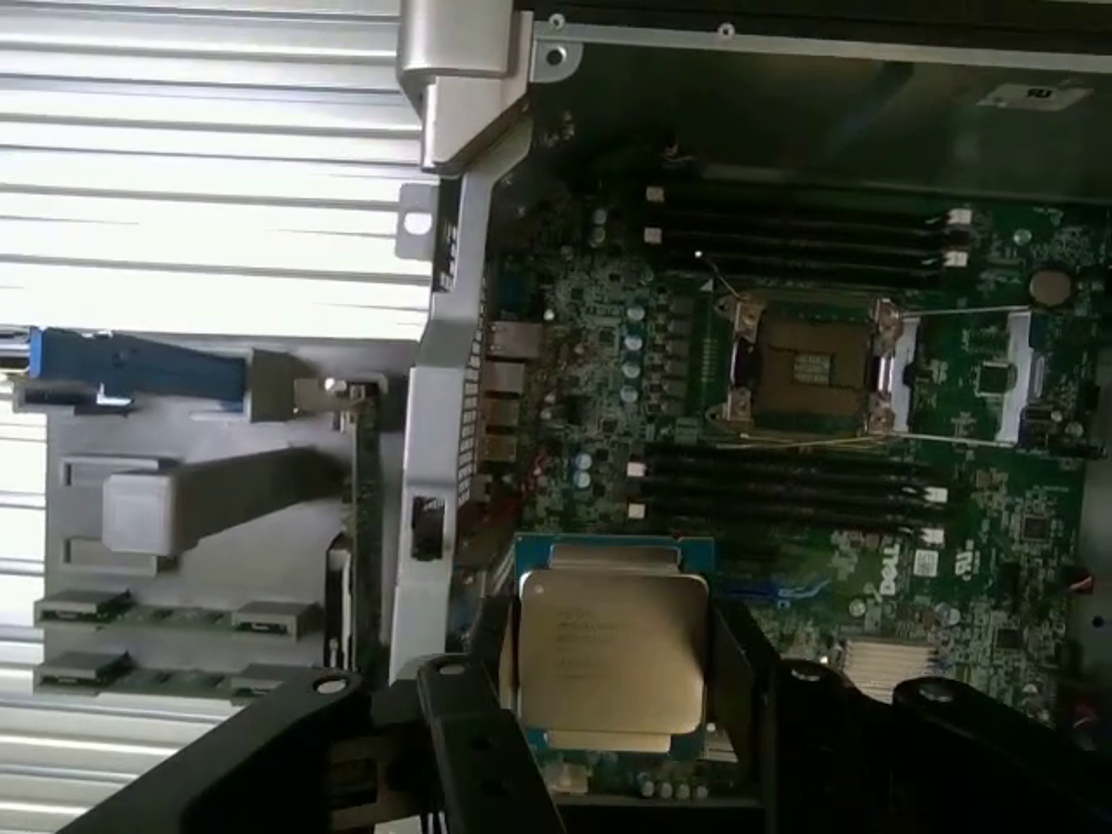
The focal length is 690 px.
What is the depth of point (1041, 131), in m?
0.251
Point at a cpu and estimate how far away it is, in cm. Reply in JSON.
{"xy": [610, 657], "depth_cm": 13.8}
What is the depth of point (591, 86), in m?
0.242
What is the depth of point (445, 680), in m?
0.100
